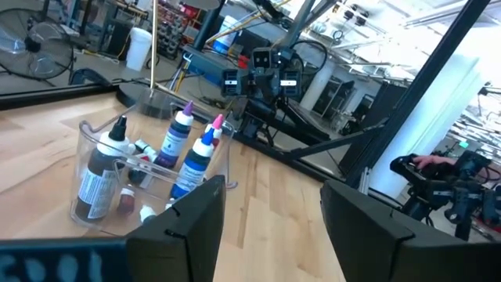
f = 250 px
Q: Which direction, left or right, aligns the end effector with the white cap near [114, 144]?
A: left
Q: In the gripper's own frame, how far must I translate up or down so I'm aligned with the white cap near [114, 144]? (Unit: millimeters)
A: 29 down
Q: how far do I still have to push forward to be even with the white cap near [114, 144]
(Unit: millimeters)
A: 137
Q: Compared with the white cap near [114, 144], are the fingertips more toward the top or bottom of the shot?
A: bottom
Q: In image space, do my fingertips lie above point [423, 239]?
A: yes
